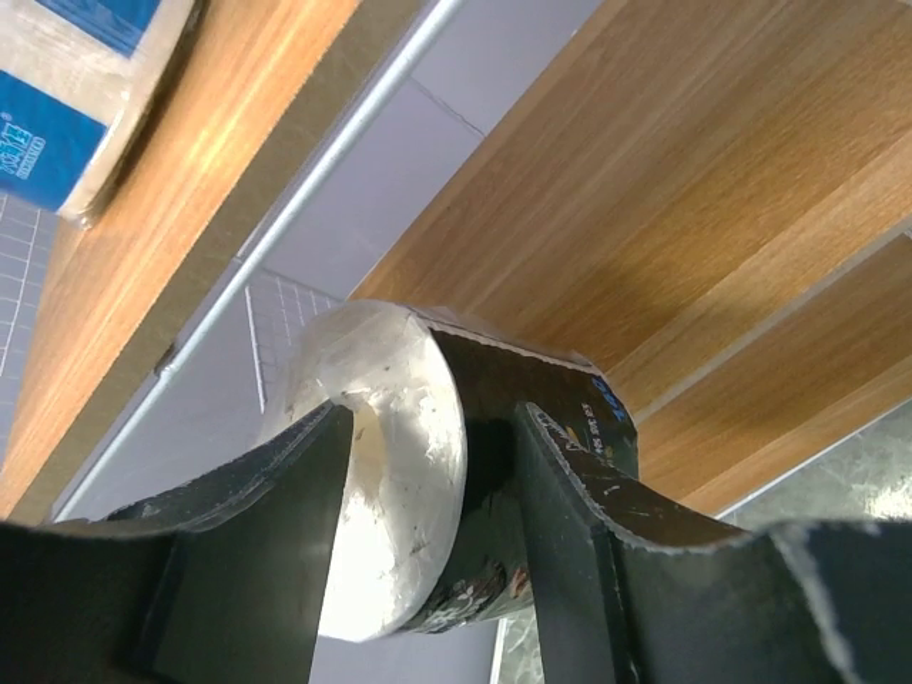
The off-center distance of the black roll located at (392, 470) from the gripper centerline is 9 mm left.
